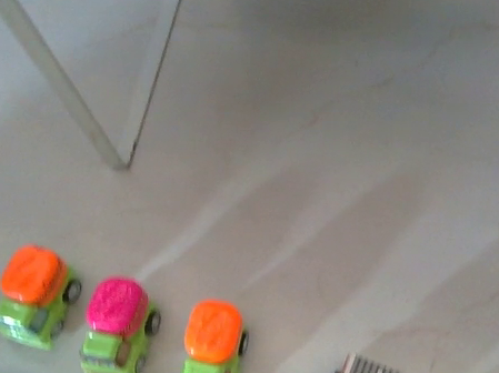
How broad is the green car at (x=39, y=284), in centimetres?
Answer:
about 3.7 cm
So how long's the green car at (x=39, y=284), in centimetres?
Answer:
about 5.3 cm
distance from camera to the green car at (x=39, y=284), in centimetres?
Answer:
about 22.3 cm
